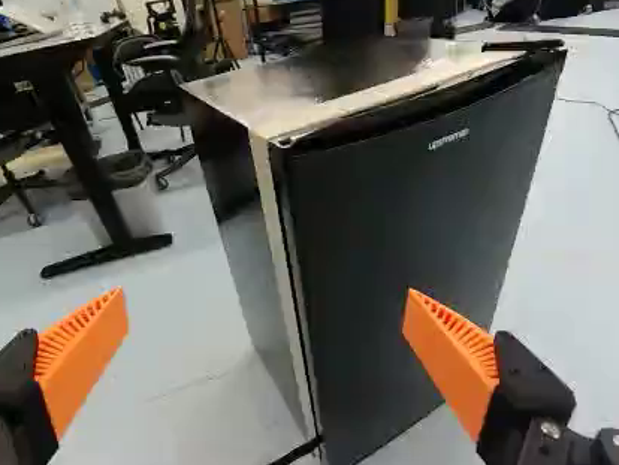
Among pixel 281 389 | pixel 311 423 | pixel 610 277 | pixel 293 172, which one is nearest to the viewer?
pixel 293 172

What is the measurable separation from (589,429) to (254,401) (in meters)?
0.767

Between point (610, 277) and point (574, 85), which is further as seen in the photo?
point (574, 85)

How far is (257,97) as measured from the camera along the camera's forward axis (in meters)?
0.503

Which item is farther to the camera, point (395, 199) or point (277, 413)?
point (277, 413)

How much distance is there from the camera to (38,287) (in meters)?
1.391

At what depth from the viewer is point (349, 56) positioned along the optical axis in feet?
2.125

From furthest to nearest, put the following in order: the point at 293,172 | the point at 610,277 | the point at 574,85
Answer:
1. the point at 574,85
2. the point at 610,277
3. the point at 293,172

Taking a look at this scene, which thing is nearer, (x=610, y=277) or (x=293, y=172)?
(x=293, y=172)

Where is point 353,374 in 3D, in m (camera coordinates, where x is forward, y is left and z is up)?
(0.632, -0.073, -0.244)

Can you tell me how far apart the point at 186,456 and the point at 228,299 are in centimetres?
51.0

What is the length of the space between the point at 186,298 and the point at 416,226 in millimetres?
999

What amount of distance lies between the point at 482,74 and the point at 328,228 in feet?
0.940

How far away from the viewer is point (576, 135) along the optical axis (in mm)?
2105

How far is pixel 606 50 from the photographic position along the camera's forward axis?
3.444m

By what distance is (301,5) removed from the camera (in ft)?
14.373

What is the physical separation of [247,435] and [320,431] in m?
0.273

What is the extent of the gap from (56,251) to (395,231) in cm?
173.2

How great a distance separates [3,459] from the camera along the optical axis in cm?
8.7

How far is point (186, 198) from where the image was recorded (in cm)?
188.1

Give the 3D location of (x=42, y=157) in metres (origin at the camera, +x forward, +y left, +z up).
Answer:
(2.144, 1.756, 0.487)

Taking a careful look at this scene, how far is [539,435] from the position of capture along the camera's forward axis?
0.112 meters

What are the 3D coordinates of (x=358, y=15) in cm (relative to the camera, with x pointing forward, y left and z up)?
(363.6, -49.3, 221.5)
